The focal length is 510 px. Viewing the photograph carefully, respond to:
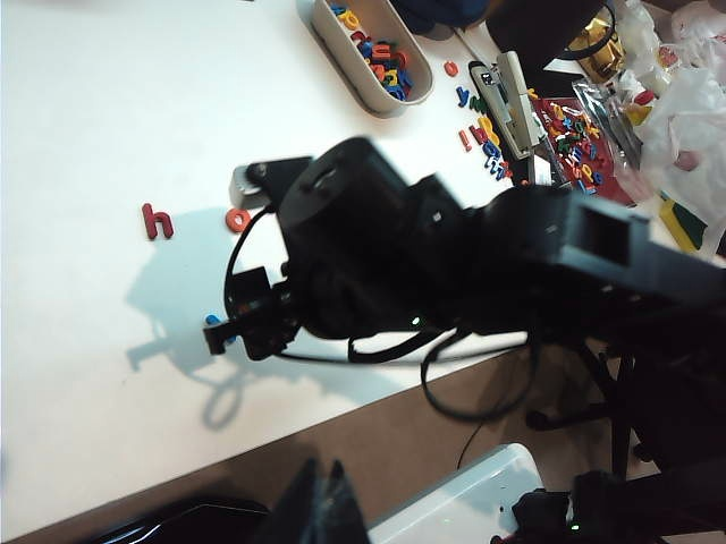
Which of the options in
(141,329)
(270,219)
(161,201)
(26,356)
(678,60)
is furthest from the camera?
(678,60)

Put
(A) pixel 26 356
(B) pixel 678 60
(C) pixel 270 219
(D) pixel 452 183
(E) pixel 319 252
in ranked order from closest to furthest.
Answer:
(E) pixel 319 252
(A) pixel 26 356
(C) pixel 270 219
(D) pixel 452 183
(B) pixel 678 60

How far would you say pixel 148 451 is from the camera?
402 mm

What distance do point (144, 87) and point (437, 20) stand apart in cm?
43.4

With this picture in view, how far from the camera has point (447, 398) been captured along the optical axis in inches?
61.05

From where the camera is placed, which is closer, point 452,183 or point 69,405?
point 69,405

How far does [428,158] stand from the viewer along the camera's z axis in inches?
27.38

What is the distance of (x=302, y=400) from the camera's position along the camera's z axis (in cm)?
48.6

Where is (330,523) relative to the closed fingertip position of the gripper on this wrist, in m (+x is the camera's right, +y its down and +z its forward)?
(0.003, 0.002, -0.012)

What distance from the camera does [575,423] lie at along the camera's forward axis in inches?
69.16

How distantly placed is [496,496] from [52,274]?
50.0 centimetres

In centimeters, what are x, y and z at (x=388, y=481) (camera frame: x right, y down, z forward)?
(4.1, 54.4, 134.9)

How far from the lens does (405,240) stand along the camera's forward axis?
0.232 m

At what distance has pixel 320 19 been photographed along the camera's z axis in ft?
2.049

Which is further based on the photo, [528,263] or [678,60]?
[678,60]

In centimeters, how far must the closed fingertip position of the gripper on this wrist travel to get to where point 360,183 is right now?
15.1

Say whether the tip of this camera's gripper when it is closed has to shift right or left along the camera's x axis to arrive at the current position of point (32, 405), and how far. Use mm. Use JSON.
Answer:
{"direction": "left", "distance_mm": 235}

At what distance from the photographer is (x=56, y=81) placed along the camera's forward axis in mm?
448

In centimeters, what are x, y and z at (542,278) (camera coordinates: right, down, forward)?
(7.1, 0.2, 21.4)

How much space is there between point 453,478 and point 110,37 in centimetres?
57.1

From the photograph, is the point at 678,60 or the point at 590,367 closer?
the point at 678,60

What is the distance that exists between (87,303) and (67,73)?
0.210 metres

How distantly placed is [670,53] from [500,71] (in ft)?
1.528

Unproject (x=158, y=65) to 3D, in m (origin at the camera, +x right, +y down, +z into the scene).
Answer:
(-0.211, -0.205, 0.509)

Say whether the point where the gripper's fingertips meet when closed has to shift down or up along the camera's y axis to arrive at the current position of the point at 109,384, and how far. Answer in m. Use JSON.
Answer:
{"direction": "down", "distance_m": 0.049}

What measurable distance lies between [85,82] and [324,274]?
324mm

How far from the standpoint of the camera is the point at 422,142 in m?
0.699
